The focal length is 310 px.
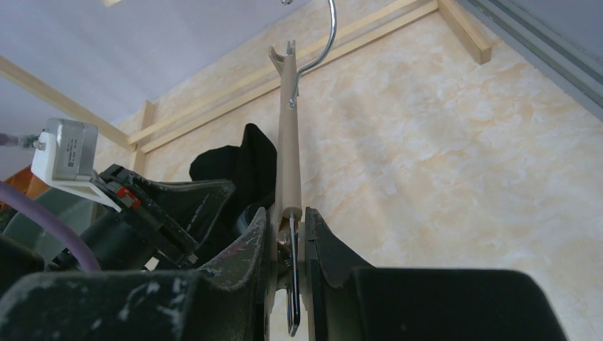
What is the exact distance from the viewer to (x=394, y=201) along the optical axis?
349mm

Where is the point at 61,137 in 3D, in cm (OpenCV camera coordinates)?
(-16.3, -2.4, 20.6)

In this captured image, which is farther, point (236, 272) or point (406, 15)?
point (406, 15)

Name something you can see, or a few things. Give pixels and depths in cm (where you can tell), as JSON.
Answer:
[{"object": "hanger", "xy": [288, 148]}, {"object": "black underwear", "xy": [237, 167], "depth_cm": 44.2}]

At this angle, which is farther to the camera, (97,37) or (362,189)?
(97,37)

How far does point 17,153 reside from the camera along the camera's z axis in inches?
29.11

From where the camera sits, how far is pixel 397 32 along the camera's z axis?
0.47 m

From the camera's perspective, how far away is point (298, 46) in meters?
0.56

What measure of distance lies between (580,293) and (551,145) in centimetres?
14.1

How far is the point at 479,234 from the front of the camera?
296 millimetres

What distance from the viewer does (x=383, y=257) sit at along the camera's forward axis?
1.066ft

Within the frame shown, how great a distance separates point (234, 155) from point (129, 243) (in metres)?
0.23

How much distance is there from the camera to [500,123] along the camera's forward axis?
33.7 centimetres

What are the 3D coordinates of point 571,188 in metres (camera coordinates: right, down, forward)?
(0.249, 0.015, 0.281)

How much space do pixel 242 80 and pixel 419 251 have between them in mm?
375

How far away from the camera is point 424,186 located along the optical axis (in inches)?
13.46

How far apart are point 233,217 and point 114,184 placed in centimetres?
17.8

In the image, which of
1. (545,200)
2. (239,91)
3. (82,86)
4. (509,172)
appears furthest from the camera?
(82,86)
